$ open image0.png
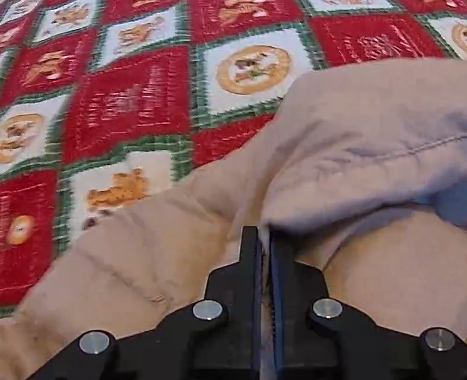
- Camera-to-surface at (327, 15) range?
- About 27.4cm
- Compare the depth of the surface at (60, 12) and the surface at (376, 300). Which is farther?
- The surface at (60, 12)
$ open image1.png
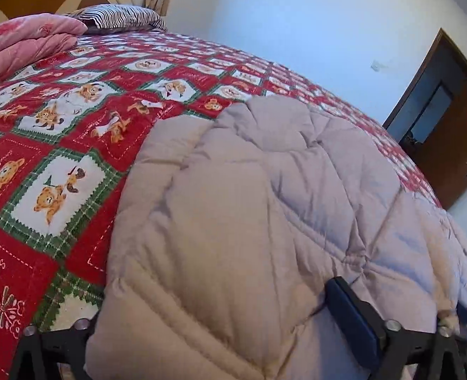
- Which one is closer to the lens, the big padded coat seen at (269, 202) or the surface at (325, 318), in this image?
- The surface at (325, 318)
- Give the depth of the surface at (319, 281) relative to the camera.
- About 9.5cm
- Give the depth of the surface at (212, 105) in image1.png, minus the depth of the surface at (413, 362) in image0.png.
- 26.6cm
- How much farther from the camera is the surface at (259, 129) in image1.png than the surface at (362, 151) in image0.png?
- 4.1cm
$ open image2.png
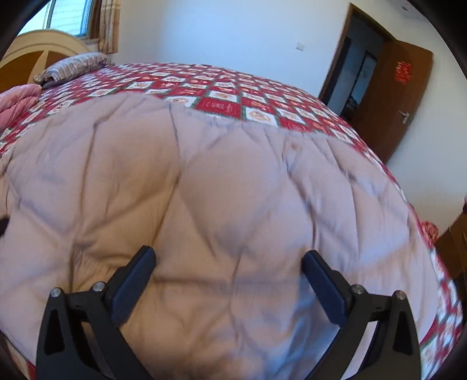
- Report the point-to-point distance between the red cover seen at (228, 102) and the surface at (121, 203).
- About 38.0cm
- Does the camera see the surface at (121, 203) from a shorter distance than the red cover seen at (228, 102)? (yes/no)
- Yes
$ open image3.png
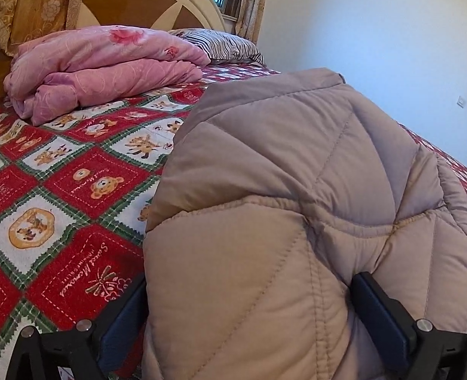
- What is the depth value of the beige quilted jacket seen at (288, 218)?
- About 9.9cm
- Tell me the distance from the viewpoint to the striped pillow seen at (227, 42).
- About 101.1cm
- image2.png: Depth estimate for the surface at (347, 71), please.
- About 242.2cm
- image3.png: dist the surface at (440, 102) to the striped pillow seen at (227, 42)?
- About 197.2cm
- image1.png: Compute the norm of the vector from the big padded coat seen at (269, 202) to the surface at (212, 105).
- About 26.3cm
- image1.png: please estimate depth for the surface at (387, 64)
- About 152.5cm
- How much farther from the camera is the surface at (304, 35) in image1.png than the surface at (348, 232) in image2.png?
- 146.3cm
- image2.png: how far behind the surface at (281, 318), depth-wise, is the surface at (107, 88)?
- About 32.5cm
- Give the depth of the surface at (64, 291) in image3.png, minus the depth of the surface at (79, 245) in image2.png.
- 4.2cm
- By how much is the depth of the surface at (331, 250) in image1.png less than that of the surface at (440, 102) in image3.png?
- 134.2cm
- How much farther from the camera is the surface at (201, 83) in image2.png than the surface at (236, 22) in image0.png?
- 24.2cm
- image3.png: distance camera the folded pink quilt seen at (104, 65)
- About 40.1cm
